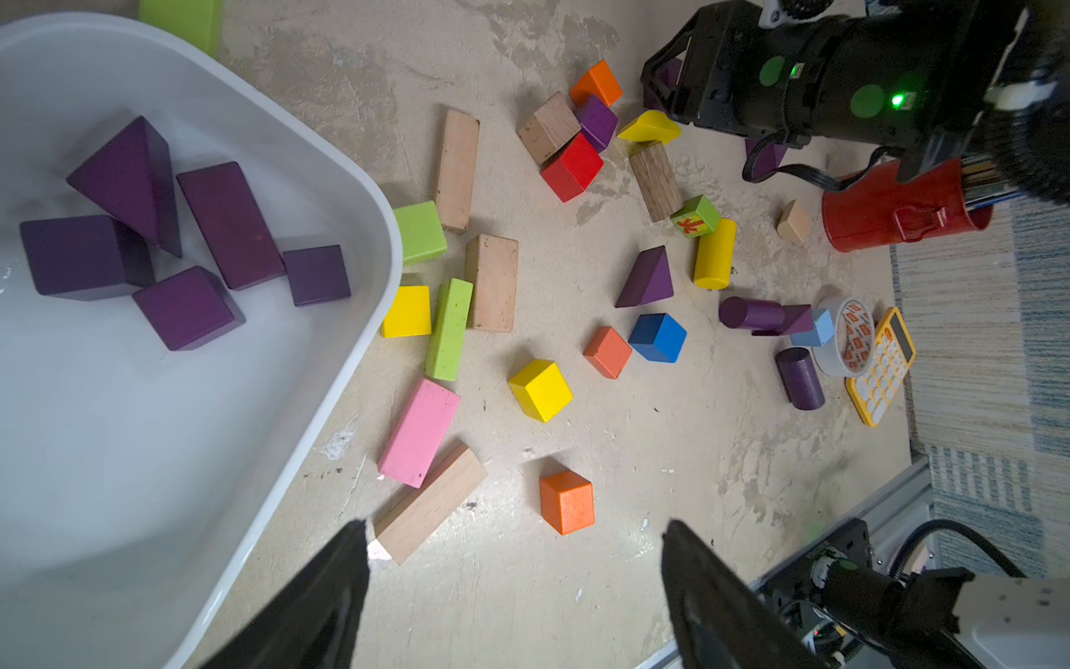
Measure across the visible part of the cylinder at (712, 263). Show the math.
Physical size ~ 6.0 cm
Edge pixels: (709, 288), (720, 220)
Size in pixels = sqrt((720 - 709)**2 + (288 - 220)**2) = 69 px
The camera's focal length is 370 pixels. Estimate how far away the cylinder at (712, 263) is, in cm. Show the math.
Distance = focal length * physical size / size in pixels = 370 * 6.0 / 69 = 32.2 cm
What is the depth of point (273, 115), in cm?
16.5
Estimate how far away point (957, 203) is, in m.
0.36
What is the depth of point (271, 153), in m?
0.20
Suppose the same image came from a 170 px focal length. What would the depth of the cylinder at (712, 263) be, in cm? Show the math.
Distance = focal length * physical size / size in pixels = 170 * 6.0 / 69 = 14.8 cm
